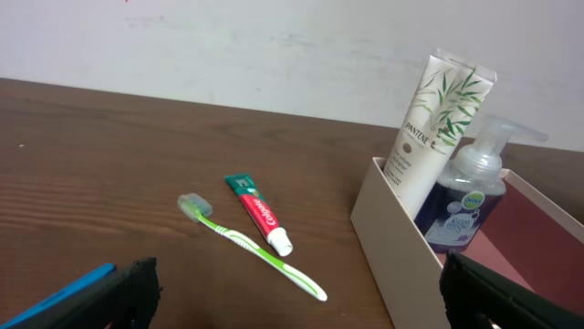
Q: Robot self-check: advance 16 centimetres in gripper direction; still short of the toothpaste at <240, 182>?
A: yes
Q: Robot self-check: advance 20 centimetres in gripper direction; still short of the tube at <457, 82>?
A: no
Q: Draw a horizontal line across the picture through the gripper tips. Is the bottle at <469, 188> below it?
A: no
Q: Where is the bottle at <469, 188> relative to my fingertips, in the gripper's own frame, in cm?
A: right: 17.8 centimetres / down: 8.0 centimetres / forward: 18.7 centimetres
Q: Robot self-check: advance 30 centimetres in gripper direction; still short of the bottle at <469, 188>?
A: no
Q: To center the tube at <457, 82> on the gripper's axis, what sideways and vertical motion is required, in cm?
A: right: 13.2 centimetres / up: 2.7 centimetres
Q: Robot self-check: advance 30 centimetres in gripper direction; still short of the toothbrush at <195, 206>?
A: no
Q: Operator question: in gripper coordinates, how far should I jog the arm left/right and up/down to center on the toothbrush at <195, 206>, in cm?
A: left: 10.8 centimetres / down: 11.2 centimetres
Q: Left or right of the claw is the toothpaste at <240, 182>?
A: left
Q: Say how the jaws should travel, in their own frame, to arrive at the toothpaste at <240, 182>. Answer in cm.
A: left: 6.8 centimetres / down: 11.3 centimetres / forward: 25.8 centimetres
